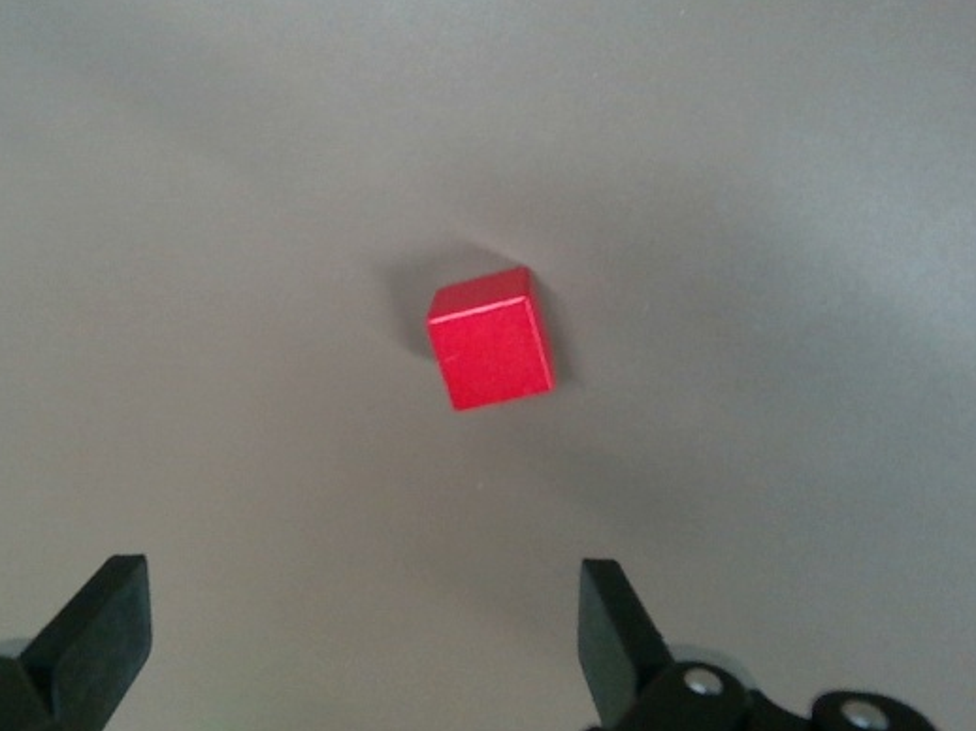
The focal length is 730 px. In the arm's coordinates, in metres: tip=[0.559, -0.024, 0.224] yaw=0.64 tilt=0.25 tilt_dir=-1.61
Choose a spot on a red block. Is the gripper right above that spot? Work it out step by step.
Red block: at (483, 321)
Where the gripper would land: (450, 355)
Gap right in the picture: about 0.015 m
Gap up in the picture: about 0.017 m
Picture right, in the arm's axes = (cos(yaw), sin(yaw)) = (cos(0.64), sin(0.64)) = (0.802, 0.597)
Picture up, in the arm's axes = (-sin(yaw), cos(yaw)) = (-0.597, 0.802)
Move = gap right * picture right + gap up * picture up = 0.015 * (0.802, 0.597) + 0.017 * (-0.597, 0.802) = (0.002, 0.023) m
New position = tip + move = (0.559, -0.024) + (0.002, 0.023) = (0.561, -0.001) m
Length of the move = sqrt(0.002^2 + 0.023^2) = 0.023 m
Lined up (within 0.02 m)? 0.023 >= 0.02, so no
